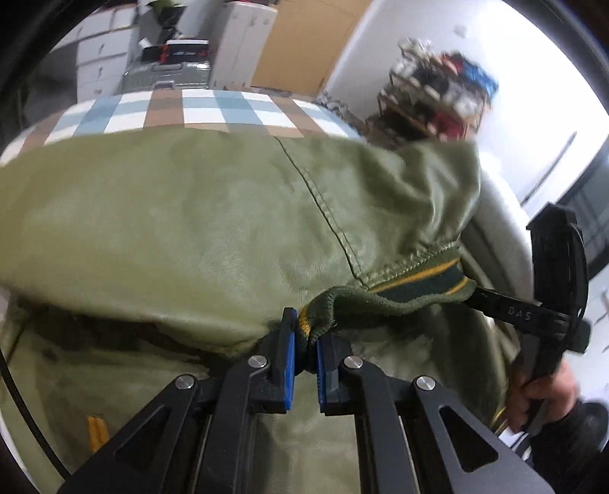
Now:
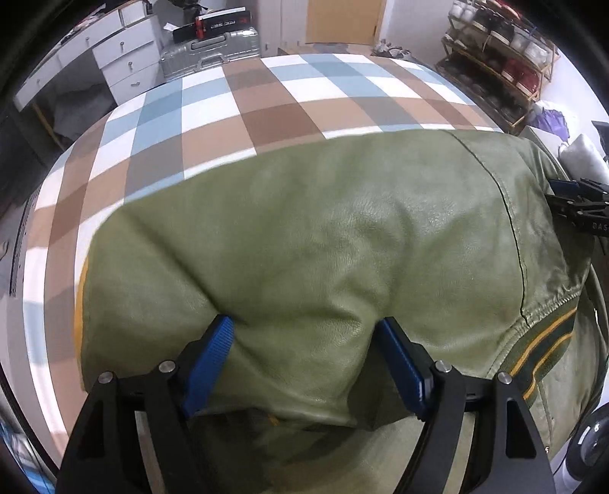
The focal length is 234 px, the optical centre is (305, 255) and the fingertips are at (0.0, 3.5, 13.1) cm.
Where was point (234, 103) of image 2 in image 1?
[143, 119]
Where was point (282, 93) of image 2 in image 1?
[179, 116]
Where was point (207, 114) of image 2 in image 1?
[123, 124]
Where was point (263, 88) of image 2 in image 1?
[169, 111]
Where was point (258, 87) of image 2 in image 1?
[166, 111]
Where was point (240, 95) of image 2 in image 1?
[150, 115]
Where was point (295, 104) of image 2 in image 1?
[181, 124]
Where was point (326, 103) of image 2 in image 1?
[205, 125]
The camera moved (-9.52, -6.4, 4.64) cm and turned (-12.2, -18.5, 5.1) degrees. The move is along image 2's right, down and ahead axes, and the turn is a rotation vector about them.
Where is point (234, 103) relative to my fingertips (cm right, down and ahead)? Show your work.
Match in image 1: (143, 119)
Lens distortion: too large to triangulate
Depth ≈ 20.5 cm
Right of the camera ≈ -7.7 cm
Down from the camera ≈ -16.5 cm
Offset = (right, down, depth) - fingertips = (-7.7, -16.5, 20.5) - (0.0, 3.5, 13.1) = (-7.7, -20.0, 7.4) cm
Is that point where the fingertips would close? no
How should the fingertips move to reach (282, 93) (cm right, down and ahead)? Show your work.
Match in image 1: (179, 116)
Lens distortion: too large to triangulate
Depth ≈ 21.5 cm
Right of the camera ≈ -2.5 cm
Down from the camera ≈ -18.2 cm
Offset = (right, down, depth) - fingertips = (-2.5, -18.2, 21.5) - (0.0, 3.5, 13.1) = (-2.5, -21.7, 8.4) cm
Is that point where the fingertips would close? no
